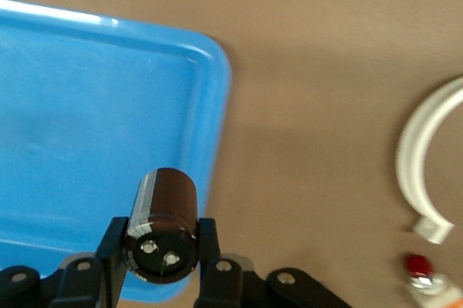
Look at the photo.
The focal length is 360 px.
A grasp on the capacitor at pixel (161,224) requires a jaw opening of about 2.8 cm.
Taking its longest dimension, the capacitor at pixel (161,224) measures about 5.0 cm.
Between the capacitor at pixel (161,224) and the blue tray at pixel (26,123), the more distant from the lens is the blue tray.
